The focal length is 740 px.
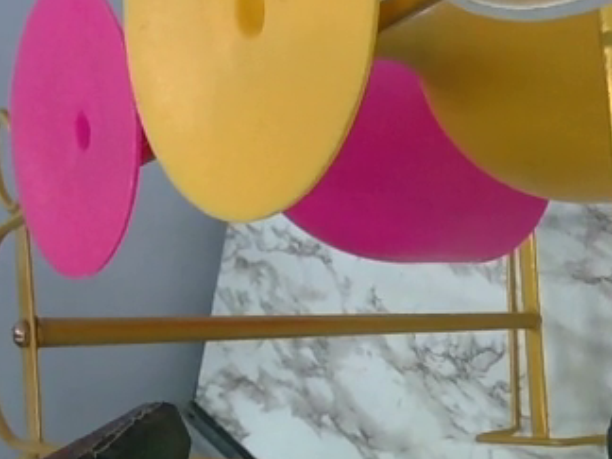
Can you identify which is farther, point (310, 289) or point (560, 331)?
point (310, 289)

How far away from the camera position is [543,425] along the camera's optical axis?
46.7 centimetres

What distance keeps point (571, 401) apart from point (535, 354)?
0.130ft

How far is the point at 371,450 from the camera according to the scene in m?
0.609

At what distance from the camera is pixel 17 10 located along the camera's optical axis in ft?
2.351

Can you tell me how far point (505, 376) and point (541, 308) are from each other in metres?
0.058

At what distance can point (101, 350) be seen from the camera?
2.749 feet

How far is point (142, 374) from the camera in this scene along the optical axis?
34.34 inches

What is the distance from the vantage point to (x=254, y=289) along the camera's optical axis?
2.533 feet

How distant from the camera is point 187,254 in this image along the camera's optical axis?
85.8 centimetres

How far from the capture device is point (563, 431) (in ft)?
1.501

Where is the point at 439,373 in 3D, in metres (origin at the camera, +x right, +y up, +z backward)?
(0.101, -0.110, -0.553)

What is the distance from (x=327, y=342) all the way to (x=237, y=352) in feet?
0.515

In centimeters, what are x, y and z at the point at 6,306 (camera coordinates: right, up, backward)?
(-29.0, -7.8, -77.0)

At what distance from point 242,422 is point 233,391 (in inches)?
1.44
